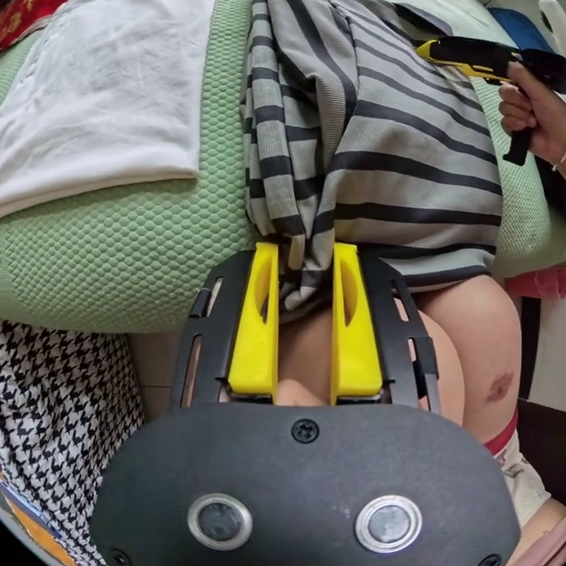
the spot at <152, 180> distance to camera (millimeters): 144
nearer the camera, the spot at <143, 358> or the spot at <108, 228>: spot at <108, 228>
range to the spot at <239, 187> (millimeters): 158
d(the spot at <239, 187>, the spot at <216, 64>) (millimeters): 122
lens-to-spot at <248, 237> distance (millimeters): 165
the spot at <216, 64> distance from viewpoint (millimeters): 138
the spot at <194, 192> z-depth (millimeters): 153
